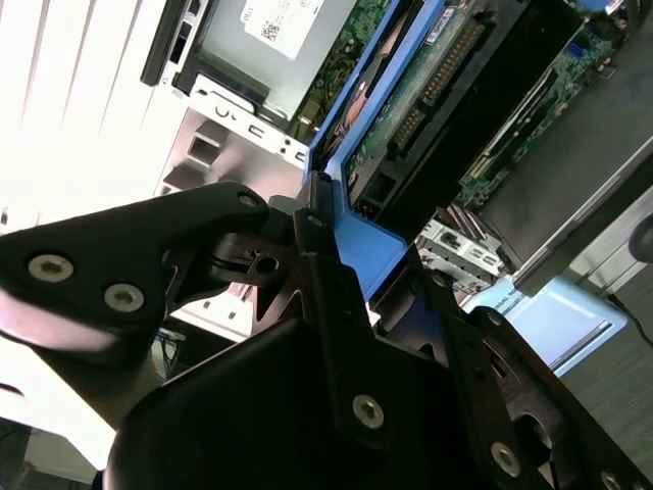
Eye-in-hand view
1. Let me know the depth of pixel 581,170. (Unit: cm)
Seen from the camera, pixel 581,170 lies at a depth of 34.7 centimetres.
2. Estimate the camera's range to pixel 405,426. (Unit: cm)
Relative to the camera, pixel 405,426 sits at a depth of 7.2 centimetres.
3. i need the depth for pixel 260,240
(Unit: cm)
The camera sees pixel 260,240 at a depth of 10.8 centimetres.
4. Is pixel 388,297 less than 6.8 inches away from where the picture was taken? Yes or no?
yes
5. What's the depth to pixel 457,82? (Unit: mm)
Pixel 457,82 appears at a camera distance of 117 millimetres.
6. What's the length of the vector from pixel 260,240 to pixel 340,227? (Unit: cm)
The Euclidean distance from pixel 260,240 to pixel 340,227 measures 3.0 centimetres.
